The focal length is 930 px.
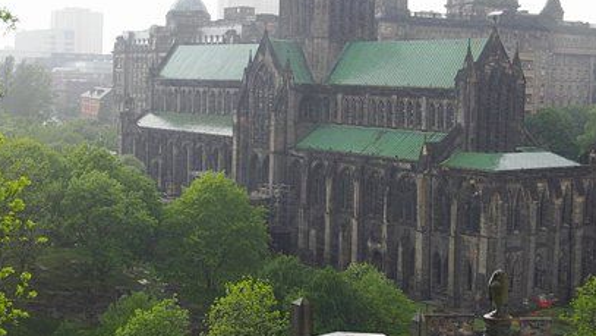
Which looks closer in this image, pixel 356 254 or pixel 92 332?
pixel 92 332

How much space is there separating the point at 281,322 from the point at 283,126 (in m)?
37.6

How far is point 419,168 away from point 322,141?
13.0m

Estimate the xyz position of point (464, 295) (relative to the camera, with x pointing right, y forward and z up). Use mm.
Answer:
(11195, 62428, -8508)

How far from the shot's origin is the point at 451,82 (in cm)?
6699

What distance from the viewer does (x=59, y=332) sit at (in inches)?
1657

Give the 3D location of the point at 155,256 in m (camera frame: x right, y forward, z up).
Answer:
(-9.15, 60.53, -5.64)

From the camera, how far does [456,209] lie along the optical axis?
62550mm

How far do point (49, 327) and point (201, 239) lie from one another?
10.4 metres

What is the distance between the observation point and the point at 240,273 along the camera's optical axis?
5806cm

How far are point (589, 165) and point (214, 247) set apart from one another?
28.8 metres

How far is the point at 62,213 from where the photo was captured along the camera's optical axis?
58609mm

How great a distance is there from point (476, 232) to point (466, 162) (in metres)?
4.84

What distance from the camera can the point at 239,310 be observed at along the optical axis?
41.7m

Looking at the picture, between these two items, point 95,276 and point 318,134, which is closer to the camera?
point 95,276

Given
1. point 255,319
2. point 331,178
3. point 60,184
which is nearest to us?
point 255,319

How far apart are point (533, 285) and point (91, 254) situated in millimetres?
29719

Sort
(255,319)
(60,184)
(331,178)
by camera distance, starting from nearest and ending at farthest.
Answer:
(255,319) < (60,184) < (331,178)

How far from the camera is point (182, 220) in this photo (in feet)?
197

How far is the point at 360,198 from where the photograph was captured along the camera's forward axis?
229 ft

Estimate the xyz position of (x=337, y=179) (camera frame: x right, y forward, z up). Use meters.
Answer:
(3.11, 72.52, -0.90)

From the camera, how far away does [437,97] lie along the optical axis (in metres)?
67.8

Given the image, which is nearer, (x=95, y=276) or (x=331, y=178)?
(x=95, y=276)
